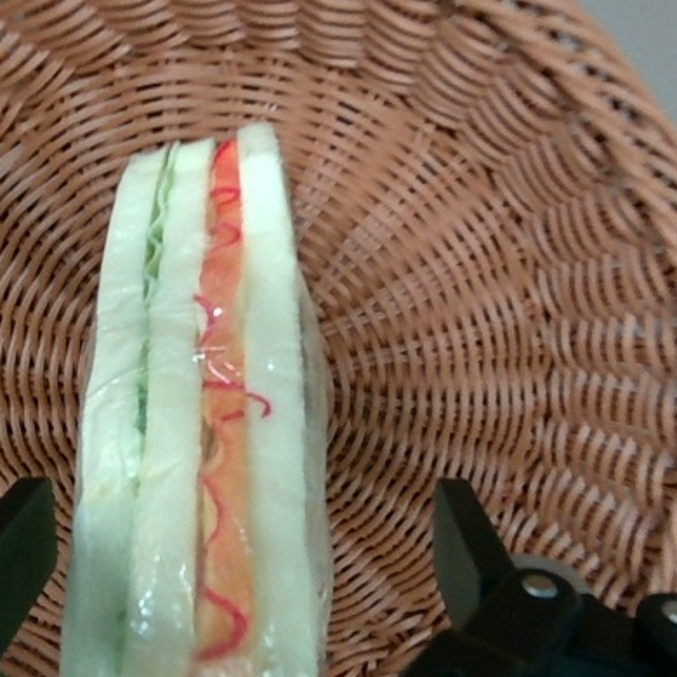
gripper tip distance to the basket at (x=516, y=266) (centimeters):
12
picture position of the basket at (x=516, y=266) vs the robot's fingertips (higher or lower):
higher
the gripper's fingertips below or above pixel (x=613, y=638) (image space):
above
